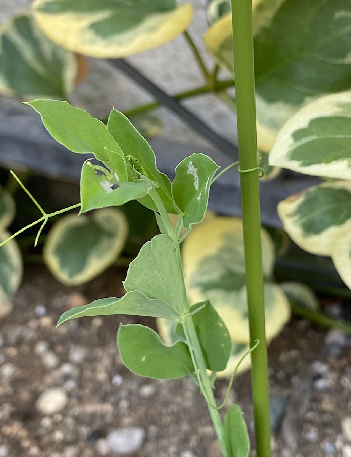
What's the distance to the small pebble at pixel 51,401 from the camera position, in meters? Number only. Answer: 0.35
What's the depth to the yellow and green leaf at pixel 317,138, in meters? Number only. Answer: 0.25
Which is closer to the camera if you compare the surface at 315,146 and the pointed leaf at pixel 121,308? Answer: pointed leaf at pixel 121,308
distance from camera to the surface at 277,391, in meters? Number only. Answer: 0.35
